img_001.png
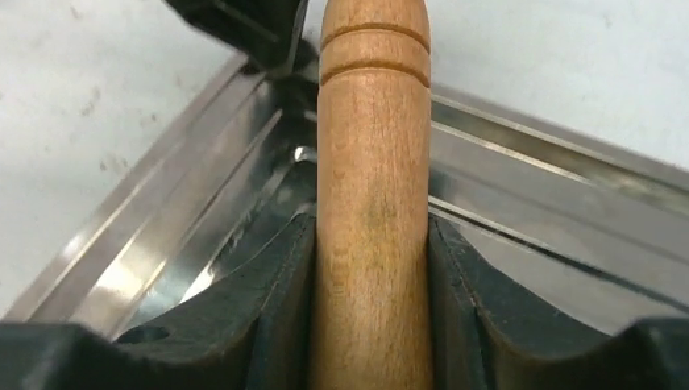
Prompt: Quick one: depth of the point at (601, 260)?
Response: I'd say 259 millimeters.

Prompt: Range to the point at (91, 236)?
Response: Maybe 290 millimeters.

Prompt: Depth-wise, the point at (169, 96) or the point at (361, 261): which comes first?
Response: It looks like the point at (361, 261) is nearer.

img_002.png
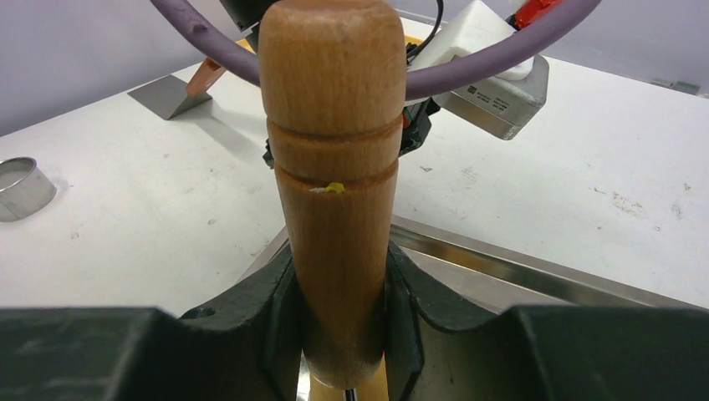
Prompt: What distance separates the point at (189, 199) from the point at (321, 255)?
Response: I get 274 millimeters.

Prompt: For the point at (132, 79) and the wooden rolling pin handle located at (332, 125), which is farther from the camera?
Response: The point at (132, 79) is further away.

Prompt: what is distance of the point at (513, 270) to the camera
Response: The depth is 234 millimeters.

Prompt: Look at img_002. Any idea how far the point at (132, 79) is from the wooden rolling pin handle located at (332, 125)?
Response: I get 631 millimeters.

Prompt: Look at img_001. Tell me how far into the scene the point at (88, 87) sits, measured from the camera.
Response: The depth is 347 millimeters.

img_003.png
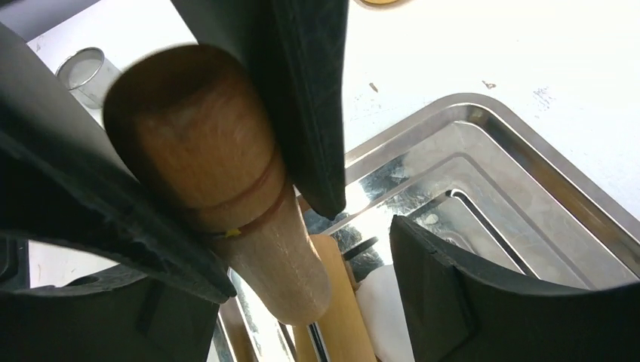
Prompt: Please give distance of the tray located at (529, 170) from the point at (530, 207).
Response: Looks like 27 millimeters.

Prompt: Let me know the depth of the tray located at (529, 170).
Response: 225 millimeters or so.

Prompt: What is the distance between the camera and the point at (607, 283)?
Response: Close to 187 millimeters.

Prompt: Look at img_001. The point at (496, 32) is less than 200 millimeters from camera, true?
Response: no

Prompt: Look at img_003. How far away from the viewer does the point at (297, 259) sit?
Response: 93 millimeters, roughly.

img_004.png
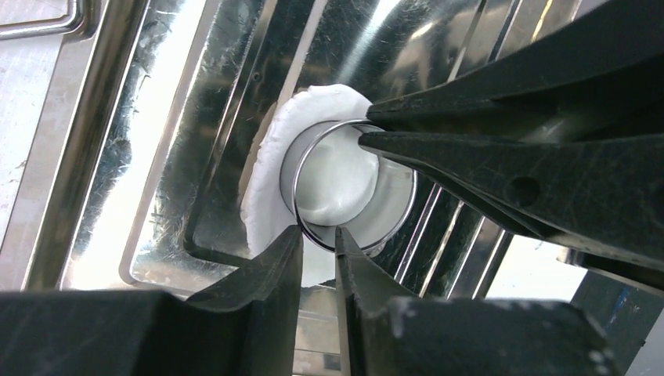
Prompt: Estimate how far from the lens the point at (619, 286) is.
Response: Roughly 299 millimeters.

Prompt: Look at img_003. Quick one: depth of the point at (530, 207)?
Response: Estimated at 215 millimeters.

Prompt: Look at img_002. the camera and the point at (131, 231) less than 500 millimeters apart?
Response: yes

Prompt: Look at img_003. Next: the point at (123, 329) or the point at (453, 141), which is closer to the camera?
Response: The point at (123, 329) is closer to the camera.

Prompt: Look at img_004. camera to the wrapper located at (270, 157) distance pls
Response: About 155 millimeters from the camera.

